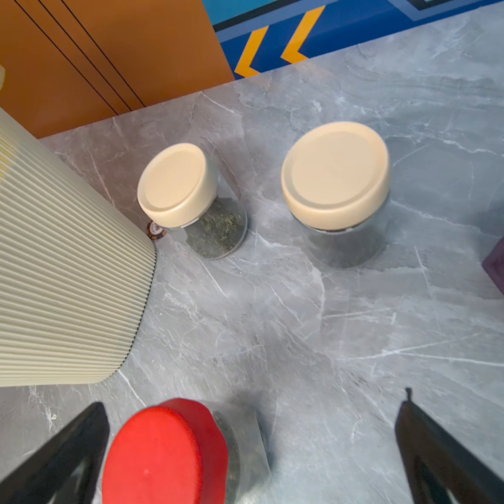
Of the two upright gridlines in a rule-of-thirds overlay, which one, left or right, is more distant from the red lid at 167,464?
right
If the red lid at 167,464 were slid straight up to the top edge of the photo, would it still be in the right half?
no
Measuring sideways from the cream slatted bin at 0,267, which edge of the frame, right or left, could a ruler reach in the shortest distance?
left
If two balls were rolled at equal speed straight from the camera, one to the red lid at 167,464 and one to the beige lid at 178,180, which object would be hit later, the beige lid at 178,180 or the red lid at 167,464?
the beige lid
